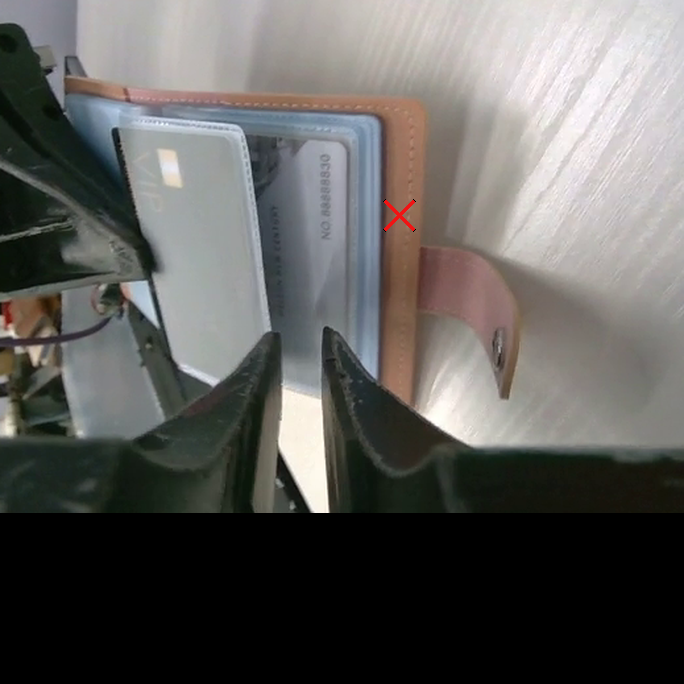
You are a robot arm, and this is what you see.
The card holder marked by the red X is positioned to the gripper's right.
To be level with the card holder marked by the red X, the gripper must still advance 1.8 cm.
